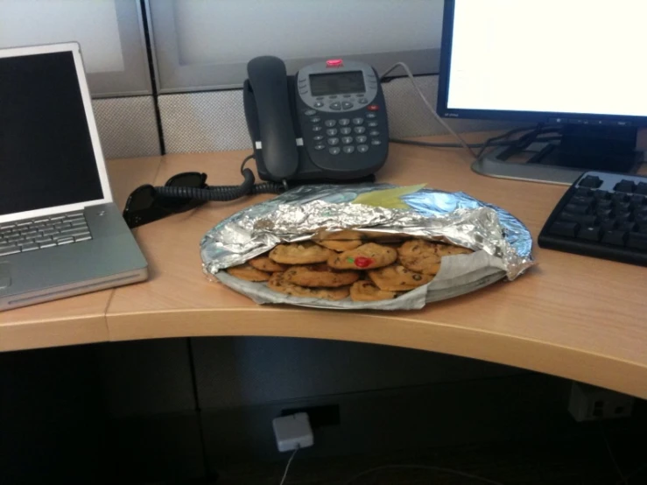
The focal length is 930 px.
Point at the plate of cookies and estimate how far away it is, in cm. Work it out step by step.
Pixel: (356, 251)
Endpoints: (204, 251), (527, 262)
Span in pixels = √((527 − 204)² + (262 − 251)²) = 323 px
Physical span ≈ 38.1 cm
Depth = focal length × physical span ÷ span in pixels = 930 × 38.1 ÷ 323 = 109.7 cm
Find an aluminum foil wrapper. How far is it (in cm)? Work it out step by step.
Pixel: (411, 221)
Endpoints: (206, 236), (531, 242)
Span in pixels = √((531 − 206)² + (242 − 236)²) = 325 px
Physical span ≈ 39.2 cm
Depth = focal length × physical span ÷ span in pixels = 930 × 39.2 ÷ 325 = 112.2 cm
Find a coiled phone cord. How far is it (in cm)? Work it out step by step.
Pixel: (223, 190)
Endpoints: (158, 193), (284, 183)
Span in pixels = √((284 − 158)² + (193 − 183)²) = 126 px
Physical span ≈ 17.6 cm
Depth = focal length × physical span ÷ span in pixels = 930 × 17.6 ÷ 126 = 129.9 cm
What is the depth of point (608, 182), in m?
1.241
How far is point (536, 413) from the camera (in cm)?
180.5
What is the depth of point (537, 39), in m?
1.352
